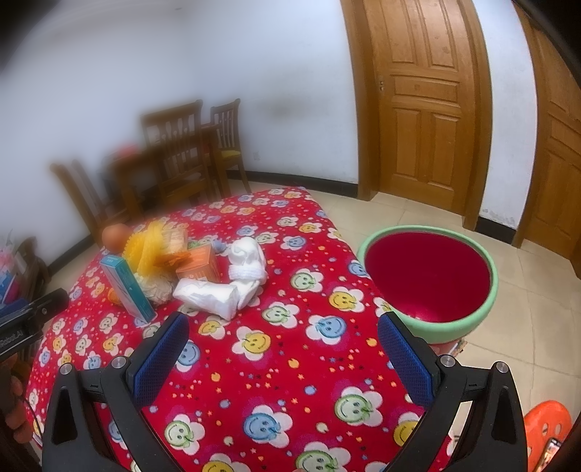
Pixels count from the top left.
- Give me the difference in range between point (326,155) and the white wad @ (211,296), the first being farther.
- 1.491 m
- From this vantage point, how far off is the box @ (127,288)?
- 0.207 m
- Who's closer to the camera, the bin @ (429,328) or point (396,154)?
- the bin @ (429,328)
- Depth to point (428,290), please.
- 0.424 m
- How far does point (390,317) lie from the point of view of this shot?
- 0.097 m
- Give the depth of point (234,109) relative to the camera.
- 1.586 m
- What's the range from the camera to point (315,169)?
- 1.862 m
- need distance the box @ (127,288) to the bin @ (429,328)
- 0.356 m
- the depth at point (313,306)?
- 0.235 m
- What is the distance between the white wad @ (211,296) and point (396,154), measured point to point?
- 1.815 m
